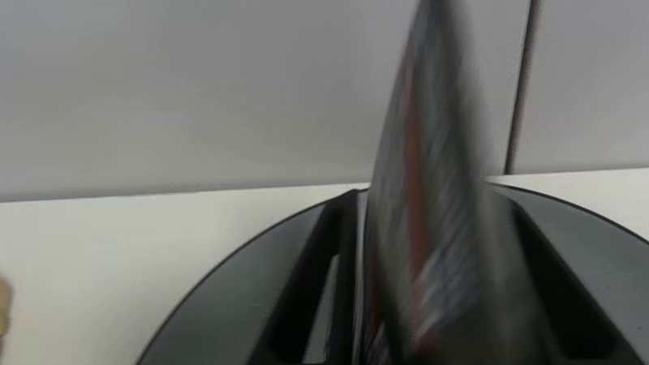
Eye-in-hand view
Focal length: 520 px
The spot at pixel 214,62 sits twenty-two centimetres from the camera.
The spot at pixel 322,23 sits twenty centimetres from the camera.
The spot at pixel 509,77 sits twenty-two centimetres from the camera.
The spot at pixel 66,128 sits twenty-six centimetres from the camera.
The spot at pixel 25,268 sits twenty-seven centimetres from the camera.
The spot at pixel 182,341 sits twenty-one centimetres from the camera.
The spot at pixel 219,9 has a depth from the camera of twenty centimetres.
